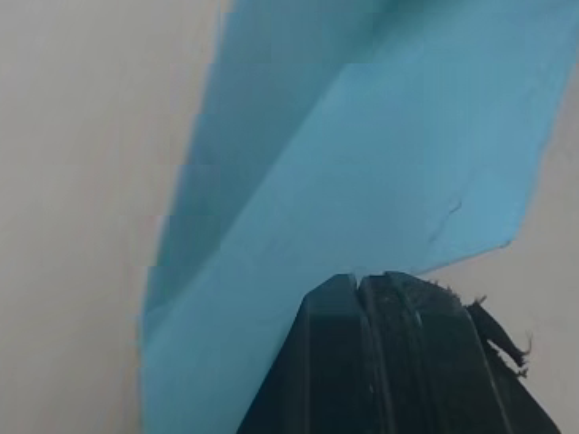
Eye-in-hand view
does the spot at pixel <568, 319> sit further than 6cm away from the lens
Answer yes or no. yes
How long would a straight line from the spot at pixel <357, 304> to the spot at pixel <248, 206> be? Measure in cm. 4cm
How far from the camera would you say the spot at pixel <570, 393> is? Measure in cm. 10cm
